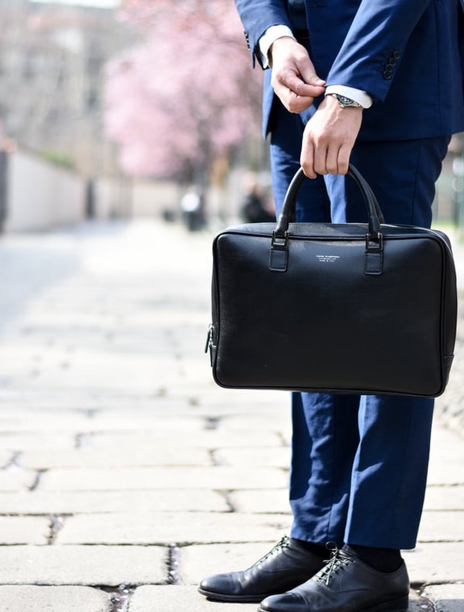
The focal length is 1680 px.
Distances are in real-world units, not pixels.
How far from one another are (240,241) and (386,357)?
1.23 ft

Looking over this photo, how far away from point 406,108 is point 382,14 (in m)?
0.24

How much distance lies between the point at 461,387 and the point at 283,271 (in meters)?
4.85

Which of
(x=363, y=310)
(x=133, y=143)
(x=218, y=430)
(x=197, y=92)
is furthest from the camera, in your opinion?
(x=133, y=143)

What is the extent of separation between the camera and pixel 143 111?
66.3 metres

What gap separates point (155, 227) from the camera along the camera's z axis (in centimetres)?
6784

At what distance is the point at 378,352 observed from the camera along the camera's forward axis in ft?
10.7

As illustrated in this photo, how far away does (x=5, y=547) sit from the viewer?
4375 mm

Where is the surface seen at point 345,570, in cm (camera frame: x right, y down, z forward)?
(24, 56, 356)

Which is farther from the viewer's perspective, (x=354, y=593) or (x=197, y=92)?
(x=197, y=92)

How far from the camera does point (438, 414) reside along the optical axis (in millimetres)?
7265

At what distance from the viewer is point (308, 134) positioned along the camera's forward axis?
3.33 metres

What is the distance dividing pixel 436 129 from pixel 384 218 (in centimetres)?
21

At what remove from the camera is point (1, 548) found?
4.37 m

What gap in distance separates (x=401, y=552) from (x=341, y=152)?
145cm

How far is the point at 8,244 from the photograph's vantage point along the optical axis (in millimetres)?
32634

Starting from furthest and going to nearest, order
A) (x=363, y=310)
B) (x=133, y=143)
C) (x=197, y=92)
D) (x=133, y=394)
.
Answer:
(x=133, y=143), (x=197, y=92), (x=133, y=394), (x=363, y=310)

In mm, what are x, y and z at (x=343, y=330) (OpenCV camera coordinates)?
(216, 48, 3259)

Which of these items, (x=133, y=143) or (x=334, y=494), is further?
(x=133, y=143)

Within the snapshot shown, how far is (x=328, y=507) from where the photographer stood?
12.2 feet

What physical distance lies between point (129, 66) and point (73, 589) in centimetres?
3441

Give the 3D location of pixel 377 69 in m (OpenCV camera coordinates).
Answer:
(0.29, -0.47, 3.31)
